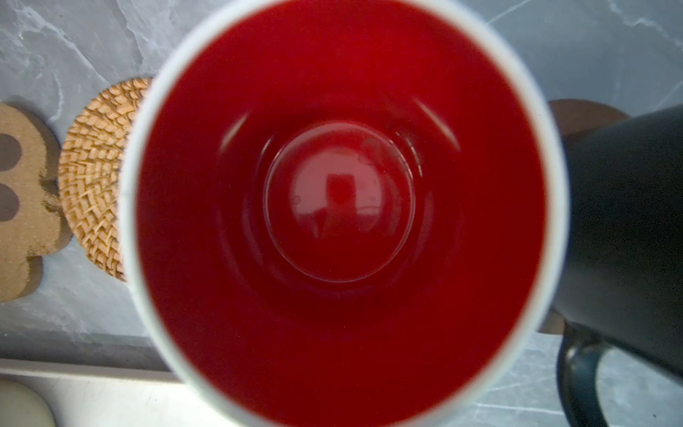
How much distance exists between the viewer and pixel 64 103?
0.139 m

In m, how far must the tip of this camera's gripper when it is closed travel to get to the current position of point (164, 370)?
0.108

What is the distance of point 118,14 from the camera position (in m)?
0.135

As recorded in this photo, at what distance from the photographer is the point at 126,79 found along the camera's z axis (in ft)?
0.448

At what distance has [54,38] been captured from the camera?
0.450 feet

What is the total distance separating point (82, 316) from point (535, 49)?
293 millimetres

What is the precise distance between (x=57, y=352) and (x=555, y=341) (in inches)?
11.48

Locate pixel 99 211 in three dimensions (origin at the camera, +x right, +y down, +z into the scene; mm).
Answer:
(-132, 3, 136)

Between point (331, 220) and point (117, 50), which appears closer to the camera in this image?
point (331, 220)

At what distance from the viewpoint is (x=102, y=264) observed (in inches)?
5.34

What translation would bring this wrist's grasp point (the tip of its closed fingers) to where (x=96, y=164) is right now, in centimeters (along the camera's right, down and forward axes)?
(-13.1, -7.3, 4.0)

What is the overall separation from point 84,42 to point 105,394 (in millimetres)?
192

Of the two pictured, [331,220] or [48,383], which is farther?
[48,383]

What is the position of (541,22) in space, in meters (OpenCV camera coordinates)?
(0.109, -0.090, 0.125)

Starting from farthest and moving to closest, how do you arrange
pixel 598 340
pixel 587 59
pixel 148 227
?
pixel 587 59 > pixel 598 340 > pixel 148 227

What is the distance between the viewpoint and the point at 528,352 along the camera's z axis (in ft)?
0.438

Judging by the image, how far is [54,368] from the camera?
0.441ft

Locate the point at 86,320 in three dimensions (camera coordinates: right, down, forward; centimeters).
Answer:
(-14.9, 6.4, 14.4)

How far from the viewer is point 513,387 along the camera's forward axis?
0.134 metres

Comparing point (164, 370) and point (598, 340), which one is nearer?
point (598, 340)

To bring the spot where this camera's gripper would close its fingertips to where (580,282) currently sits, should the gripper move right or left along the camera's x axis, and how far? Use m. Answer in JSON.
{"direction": "right", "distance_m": 0.081}

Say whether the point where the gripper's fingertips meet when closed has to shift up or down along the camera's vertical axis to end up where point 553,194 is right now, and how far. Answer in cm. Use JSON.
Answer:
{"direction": "up", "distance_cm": 5.2}

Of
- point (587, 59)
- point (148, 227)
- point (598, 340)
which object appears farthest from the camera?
point (587, 59)

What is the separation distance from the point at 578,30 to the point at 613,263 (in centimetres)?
12.7

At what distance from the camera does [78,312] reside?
14.4 centimetres

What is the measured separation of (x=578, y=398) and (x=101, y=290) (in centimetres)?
24.4

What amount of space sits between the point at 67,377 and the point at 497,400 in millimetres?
241
